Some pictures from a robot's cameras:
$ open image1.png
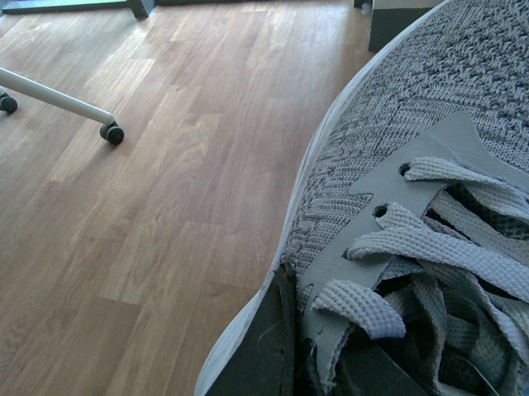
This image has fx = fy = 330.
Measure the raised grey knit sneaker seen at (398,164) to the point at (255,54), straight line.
96.0 cm
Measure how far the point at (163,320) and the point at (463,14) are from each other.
57.5 cm
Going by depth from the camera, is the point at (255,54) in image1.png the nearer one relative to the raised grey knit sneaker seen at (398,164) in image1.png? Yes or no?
No
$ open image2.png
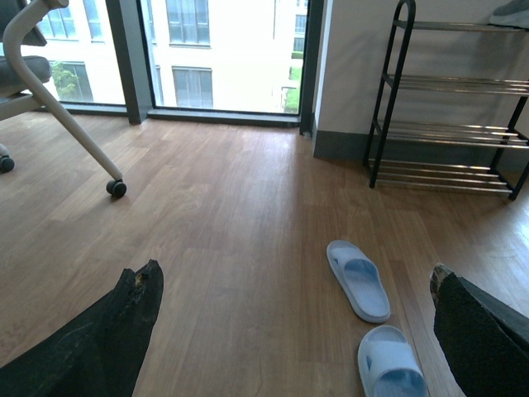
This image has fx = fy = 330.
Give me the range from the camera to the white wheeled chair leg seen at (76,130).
88.7 cm
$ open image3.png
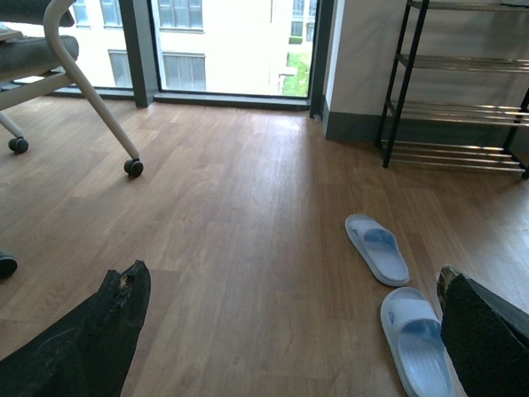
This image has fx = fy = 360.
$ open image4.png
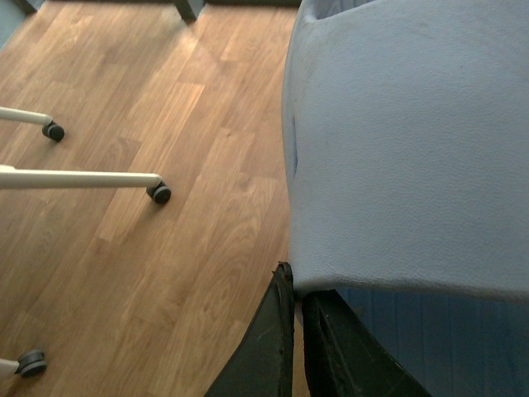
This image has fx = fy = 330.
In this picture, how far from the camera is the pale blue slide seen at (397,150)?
7.0 cm
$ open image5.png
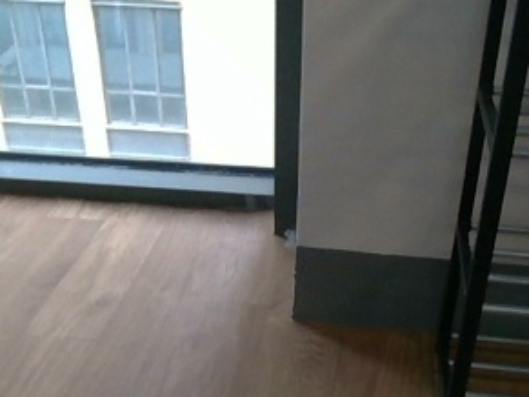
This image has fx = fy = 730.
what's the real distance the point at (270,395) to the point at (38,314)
37.9 cm
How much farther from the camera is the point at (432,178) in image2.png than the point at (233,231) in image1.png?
53.2 cm
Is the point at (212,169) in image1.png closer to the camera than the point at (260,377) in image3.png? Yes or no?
No
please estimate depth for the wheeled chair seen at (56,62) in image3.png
79.2 cm
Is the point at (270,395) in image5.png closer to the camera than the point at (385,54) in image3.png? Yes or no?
Yes
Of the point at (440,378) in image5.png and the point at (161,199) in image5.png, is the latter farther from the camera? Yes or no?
Yes
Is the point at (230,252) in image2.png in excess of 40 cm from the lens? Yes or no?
Yes
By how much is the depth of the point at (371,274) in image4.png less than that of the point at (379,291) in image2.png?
64.9 cm
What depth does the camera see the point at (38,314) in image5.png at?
103.6 cm
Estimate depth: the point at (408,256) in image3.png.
84.0 cm
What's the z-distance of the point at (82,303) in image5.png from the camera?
105.8 cm
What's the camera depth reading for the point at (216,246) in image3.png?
84.4 cm
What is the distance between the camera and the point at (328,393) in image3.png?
57.2 cm
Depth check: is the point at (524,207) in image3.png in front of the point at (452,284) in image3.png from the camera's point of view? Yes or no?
No
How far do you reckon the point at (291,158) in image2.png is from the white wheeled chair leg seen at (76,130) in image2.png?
74.4 cm
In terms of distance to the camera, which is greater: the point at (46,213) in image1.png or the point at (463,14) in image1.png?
The point at (46,213) in image1.png
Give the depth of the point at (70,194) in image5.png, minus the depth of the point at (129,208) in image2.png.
44.0 cm
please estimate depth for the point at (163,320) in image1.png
56.3 cm
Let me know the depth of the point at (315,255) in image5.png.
96.3 cm
